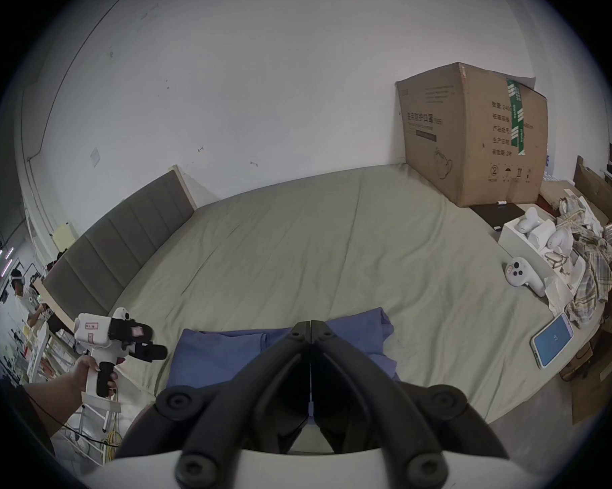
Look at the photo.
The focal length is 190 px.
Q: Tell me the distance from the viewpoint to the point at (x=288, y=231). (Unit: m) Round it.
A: 0.65
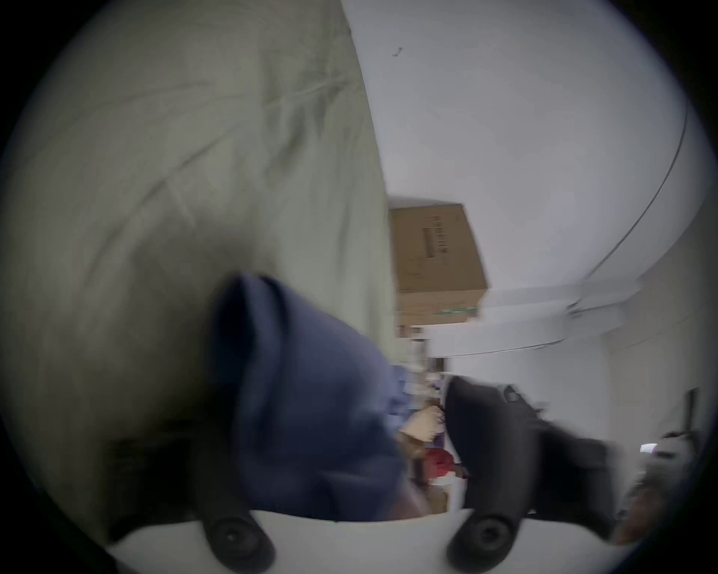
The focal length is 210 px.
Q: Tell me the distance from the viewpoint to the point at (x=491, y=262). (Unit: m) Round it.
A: 1.77
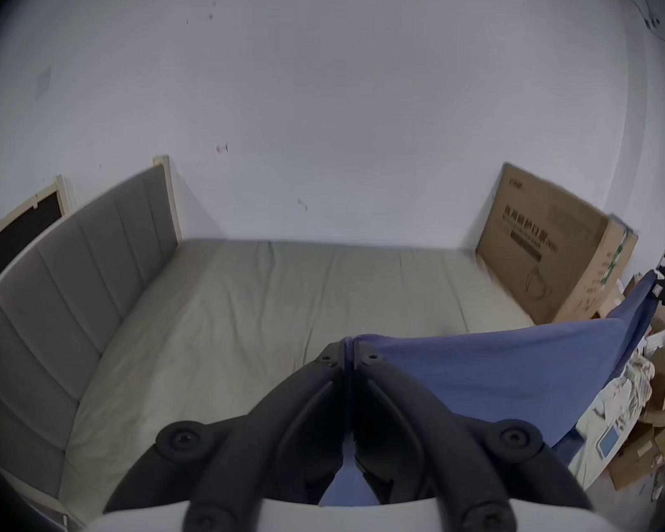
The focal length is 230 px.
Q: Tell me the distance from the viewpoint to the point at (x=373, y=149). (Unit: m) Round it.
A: 0.82
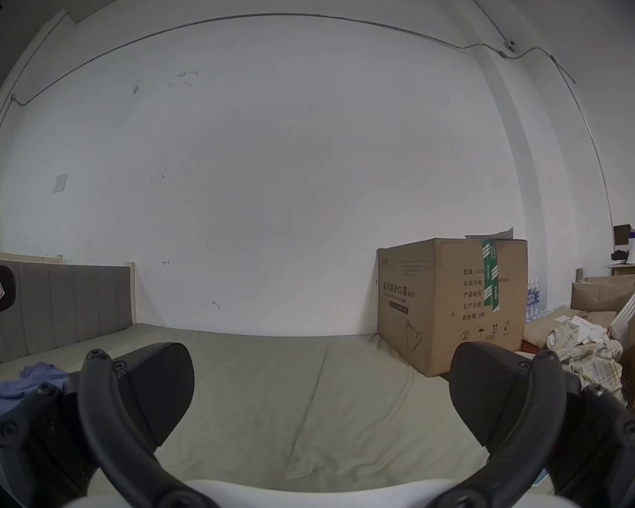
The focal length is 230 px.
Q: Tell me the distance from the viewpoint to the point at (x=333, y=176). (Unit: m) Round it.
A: 1.32
